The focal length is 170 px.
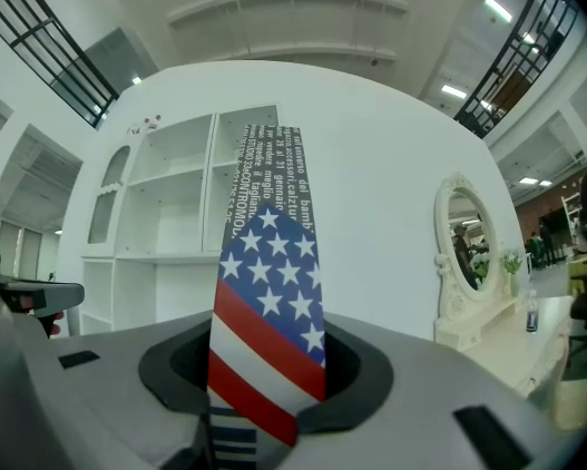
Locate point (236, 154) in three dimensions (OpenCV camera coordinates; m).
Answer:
(-0.305, -0.446, 0.839)

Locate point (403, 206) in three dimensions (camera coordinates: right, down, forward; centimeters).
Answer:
(56.9, -13.6, 81.0)

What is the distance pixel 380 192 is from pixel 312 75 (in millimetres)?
1149

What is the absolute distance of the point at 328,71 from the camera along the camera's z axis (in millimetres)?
1106

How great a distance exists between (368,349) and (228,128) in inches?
35.88

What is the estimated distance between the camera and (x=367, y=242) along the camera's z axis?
0.76 m

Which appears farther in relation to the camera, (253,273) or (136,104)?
(136,104)

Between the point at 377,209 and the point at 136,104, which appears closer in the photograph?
the point at 377,209

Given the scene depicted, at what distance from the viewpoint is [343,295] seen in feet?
2.28

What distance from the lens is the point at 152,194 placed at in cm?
62.2

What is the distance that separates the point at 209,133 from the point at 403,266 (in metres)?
1.04

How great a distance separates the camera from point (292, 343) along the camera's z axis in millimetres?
70

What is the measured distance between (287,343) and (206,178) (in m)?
0.59

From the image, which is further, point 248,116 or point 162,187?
point 248,116

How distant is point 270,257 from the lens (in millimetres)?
83

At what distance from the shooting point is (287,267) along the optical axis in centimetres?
8.3

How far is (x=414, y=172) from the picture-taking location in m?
0.87

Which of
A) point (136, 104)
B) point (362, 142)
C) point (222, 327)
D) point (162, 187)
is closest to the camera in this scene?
point (222, 327)

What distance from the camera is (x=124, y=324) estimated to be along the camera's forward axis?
0.44 m

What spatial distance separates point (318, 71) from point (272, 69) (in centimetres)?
40.3

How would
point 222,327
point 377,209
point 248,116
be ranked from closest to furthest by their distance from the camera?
1. point 222,327
2. point 248,116
3. point 377,209

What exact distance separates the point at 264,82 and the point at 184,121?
847 mm

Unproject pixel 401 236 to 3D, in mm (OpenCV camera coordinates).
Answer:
(521, 14, 771)
